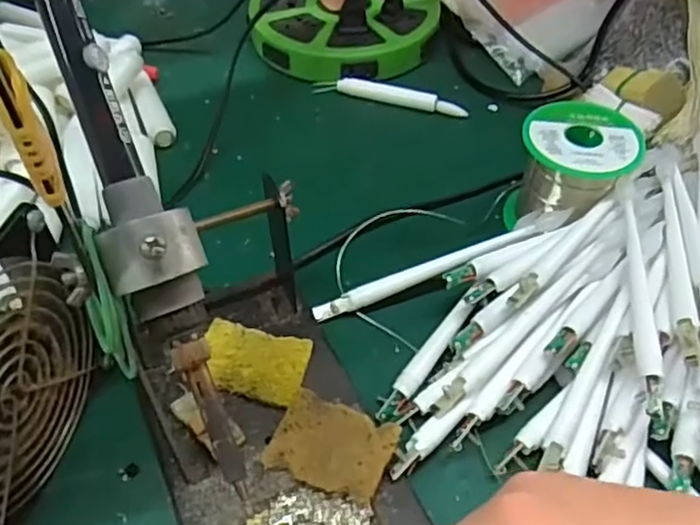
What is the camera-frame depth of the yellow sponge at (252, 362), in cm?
34.1
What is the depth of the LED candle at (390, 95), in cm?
51.3
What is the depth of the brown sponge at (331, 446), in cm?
30.7
